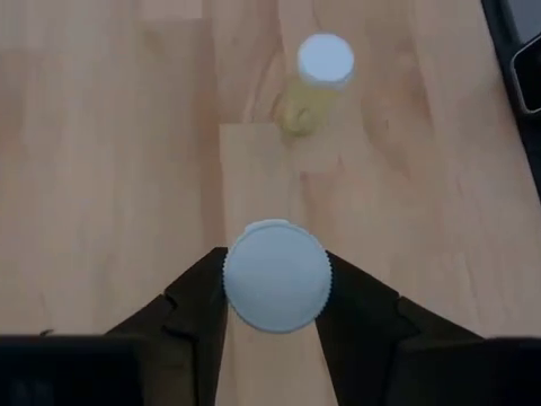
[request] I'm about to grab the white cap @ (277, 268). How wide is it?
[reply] ~25mm
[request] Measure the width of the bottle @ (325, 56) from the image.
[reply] ~22mm
